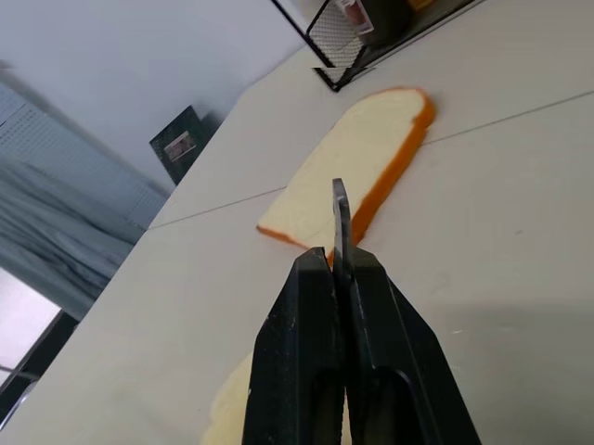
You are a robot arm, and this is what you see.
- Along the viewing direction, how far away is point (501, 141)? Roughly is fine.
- 18 cm
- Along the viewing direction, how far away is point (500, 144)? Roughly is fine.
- 18 cm
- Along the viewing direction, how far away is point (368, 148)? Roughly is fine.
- 24 cm
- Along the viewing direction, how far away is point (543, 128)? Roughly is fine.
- 16 cm
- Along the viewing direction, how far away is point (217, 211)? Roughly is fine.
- 43 cm
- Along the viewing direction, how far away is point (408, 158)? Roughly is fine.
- 22 cm
